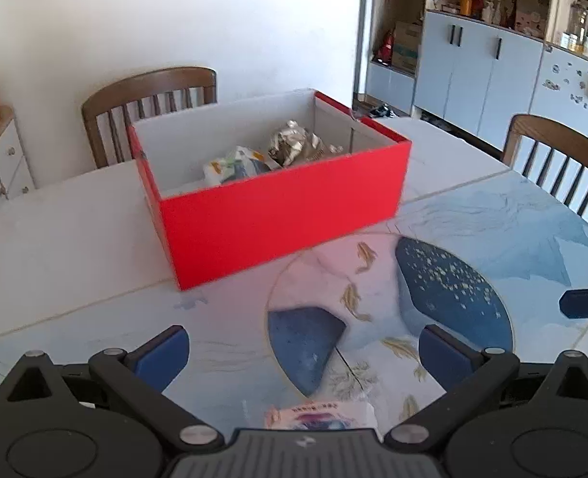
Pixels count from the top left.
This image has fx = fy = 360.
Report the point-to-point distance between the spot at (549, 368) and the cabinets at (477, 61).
2531 mm.
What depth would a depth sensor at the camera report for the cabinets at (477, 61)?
1972 mm.
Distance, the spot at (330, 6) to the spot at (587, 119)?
1539 mm.
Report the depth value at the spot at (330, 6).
1157 mm.
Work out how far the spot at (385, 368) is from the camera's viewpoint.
286 mm.
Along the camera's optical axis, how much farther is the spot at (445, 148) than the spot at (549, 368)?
568 mm.
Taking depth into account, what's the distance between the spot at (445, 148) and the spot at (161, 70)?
879 mm.
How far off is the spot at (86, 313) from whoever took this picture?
320 mm.
